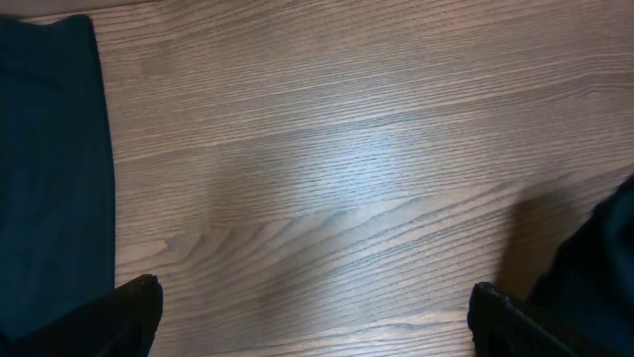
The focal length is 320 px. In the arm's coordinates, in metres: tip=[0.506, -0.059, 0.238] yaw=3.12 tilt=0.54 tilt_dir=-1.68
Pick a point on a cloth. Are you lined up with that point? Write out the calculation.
Cloth: at (55, 153)
Going straight down, the gripper lands at: (305, 231)
Error right in the image: about -0.253 m
Error up in the image: about 0.078 m
Image right, in the arm's axes = (cos(yaw), sin(yaw)) = (cos(3.12), sin(3.12)) = (-1.000, 0.022)
Image up, in the arm's axes = (-sin(yaw), cos(yaw)) = (-0.022, -1.000)
Move = error right * image right + error up * image up = -0.253 * (-1.000, 0.022) + 0.078 * (-0.022, -1.000) = (0.251, -0.084) m
New position = tip + move = (0.506, -0.059) + (0.251, -0.084) = (0.757, -0.143) m
Length of the move = sqrt(0.251^2 + (-0.084)^2) = 0.265 m
Lined up (within 0.02 m)? 0.265 >= 0.02, so no
